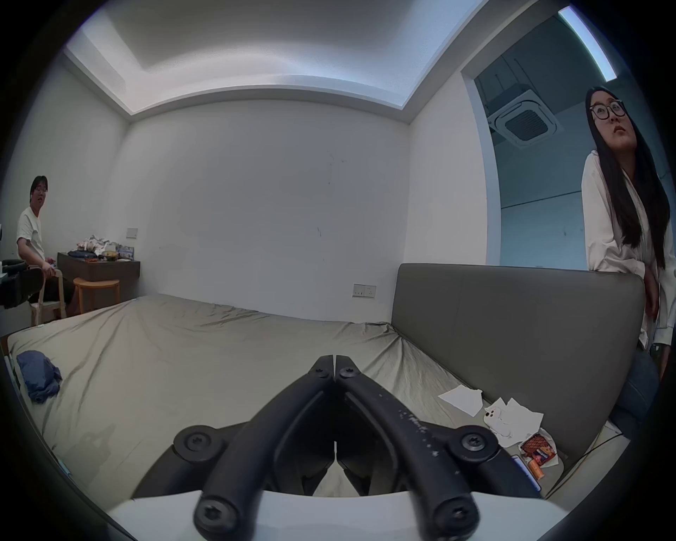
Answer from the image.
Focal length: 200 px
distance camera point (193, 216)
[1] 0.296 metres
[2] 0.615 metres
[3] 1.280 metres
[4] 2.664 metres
[3] 1.280 metres
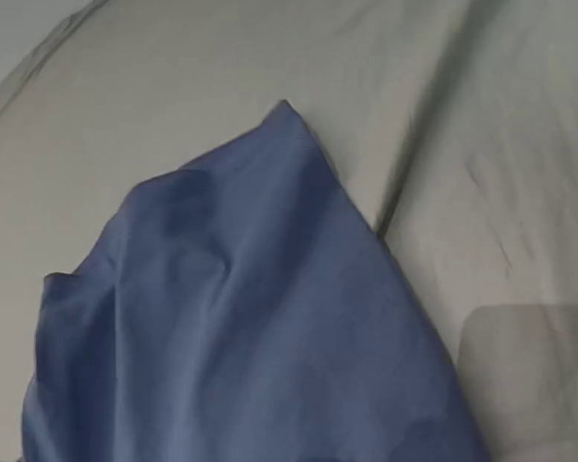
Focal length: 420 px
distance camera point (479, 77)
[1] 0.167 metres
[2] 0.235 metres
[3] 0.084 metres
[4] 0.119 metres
[1] 0.167 metres
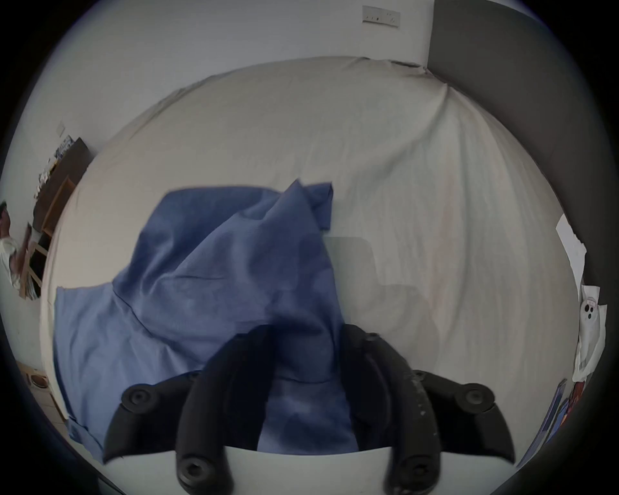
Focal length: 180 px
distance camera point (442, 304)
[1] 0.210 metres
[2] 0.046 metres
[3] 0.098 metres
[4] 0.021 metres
[3] 0.098 metres
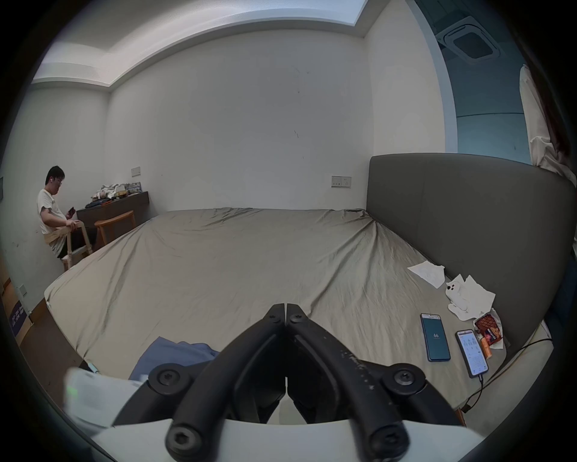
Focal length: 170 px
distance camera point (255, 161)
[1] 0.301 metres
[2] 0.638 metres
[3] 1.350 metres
[3] 1.350 metres
